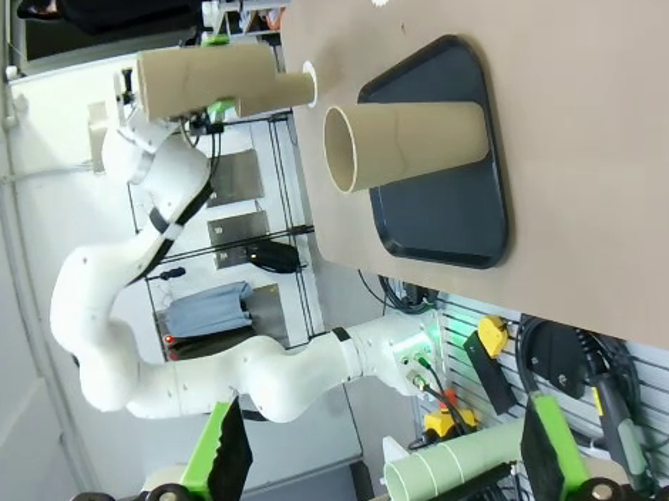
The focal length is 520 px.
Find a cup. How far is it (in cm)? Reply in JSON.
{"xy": [379, 145], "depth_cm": 45.7}
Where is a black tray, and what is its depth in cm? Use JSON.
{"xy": [446, 217], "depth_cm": 64.4}
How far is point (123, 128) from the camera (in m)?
0.661
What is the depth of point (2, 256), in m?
3.213
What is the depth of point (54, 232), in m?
3.738
